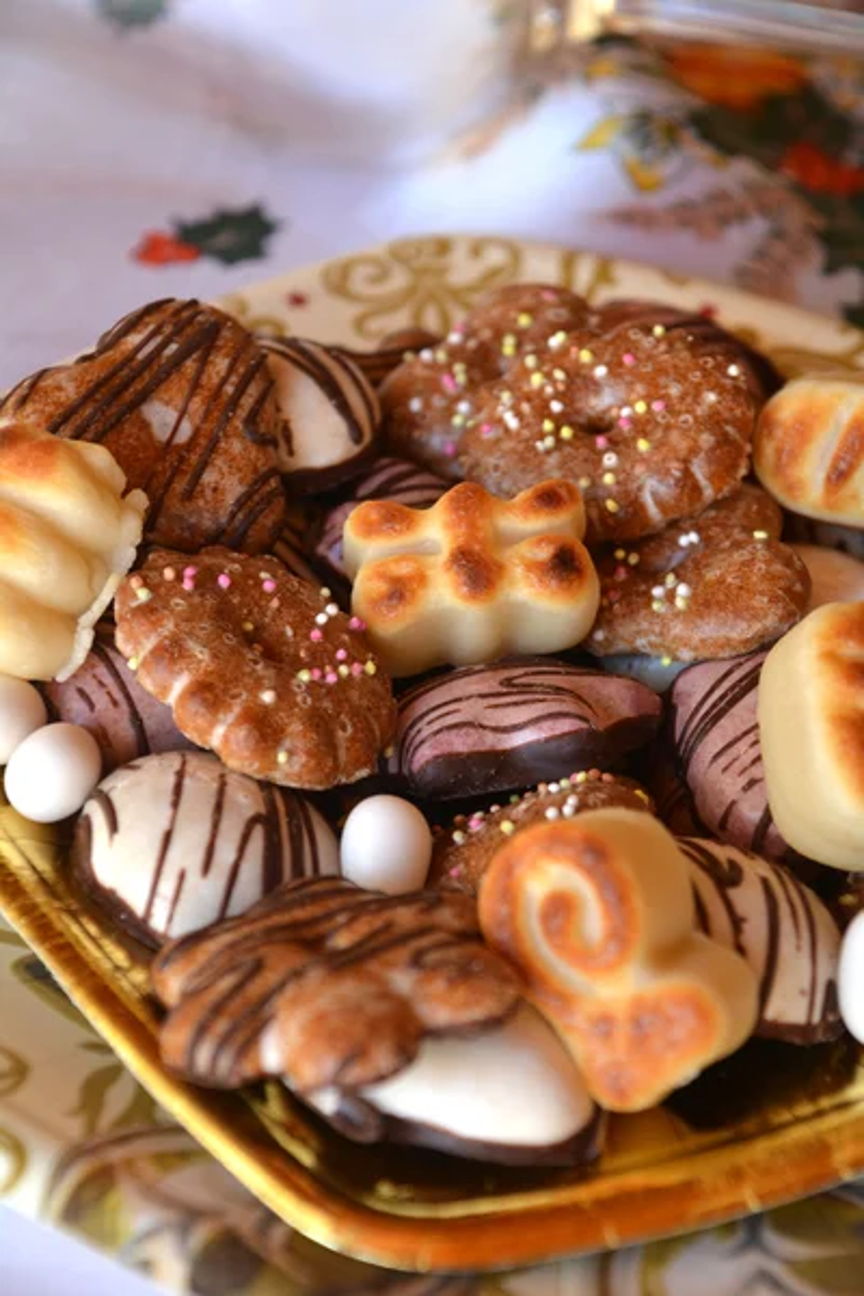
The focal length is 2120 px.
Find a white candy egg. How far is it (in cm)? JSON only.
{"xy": [385, 845], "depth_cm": 32.5}
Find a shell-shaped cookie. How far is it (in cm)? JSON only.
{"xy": [193, 843], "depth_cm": 31.6}
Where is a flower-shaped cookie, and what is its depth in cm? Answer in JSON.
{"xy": [327, 986], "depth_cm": 28.8}
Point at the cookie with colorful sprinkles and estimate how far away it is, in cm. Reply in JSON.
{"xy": [255, 666], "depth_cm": 32.9}
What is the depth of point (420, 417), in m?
0.391
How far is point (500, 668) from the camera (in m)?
0.343
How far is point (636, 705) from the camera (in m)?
0.342
